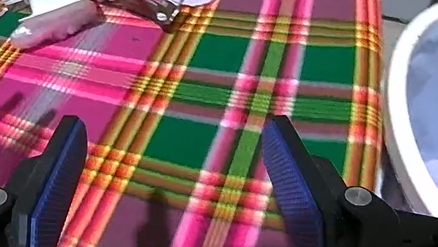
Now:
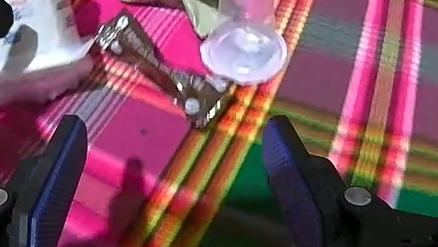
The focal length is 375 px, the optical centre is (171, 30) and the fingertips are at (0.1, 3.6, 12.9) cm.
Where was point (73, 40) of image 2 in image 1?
out of view
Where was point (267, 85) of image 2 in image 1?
[209, 5]
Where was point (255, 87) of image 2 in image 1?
[202, 7]
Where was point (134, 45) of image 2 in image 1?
out of view
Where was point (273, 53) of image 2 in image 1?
out of view
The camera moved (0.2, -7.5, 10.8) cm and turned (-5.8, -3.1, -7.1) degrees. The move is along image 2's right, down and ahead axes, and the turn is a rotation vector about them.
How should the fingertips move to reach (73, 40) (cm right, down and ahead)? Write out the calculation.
In image 1: out of view, so can't triangulate
Depth by eye: about 19.2 cm
Right of the camera = (x - centre x) * depth / focal length = (73 - 171) * 19.2 / 375 = -5.0 cm
Down from the camera = (y - centre y) * depth / focal length = (40 - 30) * 19.2 / 375 = 0.5 cm
Offset = (right, down, depth) - fingertips = (-5.0, 0.5, 19.2) - (0.1, 3.6, 12.9) = (-5.1, -3.1, 6.3) cm
Would the fingertips close on that exact spot? no
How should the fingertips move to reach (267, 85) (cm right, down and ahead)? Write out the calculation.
In image 1: (209, 5)
Lens distortion: small
Corrected for the turn = (209, 5) rotated by (5.8, 3.1, 7.1) degrees = (235, -27)
Shift in y = -27 - 85 = -112 px
Pixels from centre = -27 - 30 = -57 px
Depth = (focal length * move down - pixels from centre * move ahead) / shift = (375 * (-7.5) - (-57) * 10.8) / (-112) = (-2812.5 - (-615.6)) / (-112) = -2196.9 / (-112) = 19.6 cm
Right of the camera: about 5.2 cm
Down from the camera: about 2.9 cm
Offset = (right, down, depth) - fingertips = (5.2, 2.9, 19.6) - (0.1, 3.6, 12.9) = (5.1, -0.7, 6.7) cm
Would the fingertips close on that exact spot? no
